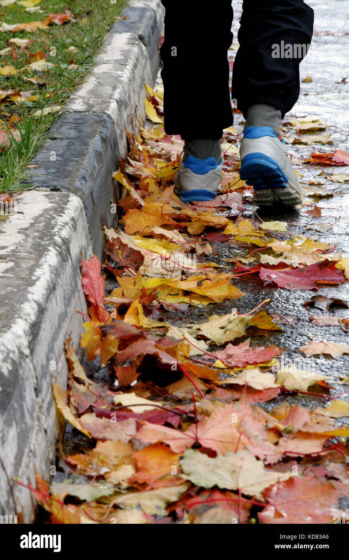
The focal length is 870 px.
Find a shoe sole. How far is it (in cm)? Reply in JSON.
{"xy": [268, 181], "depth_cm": 168.5}
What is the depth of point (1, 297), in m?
1.126
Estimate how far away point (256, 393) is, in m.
1.250
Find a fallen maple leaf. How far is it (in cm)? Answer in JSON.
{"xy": [205, 431], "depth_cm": 115.6}
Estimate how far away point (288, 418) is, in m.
1.201
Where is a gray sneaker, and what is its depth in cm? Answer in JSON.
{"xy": [268, 169], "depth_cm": 165.0}
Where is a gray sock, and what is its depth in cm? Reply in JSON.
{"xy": [264, 117], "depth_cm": 171.7}
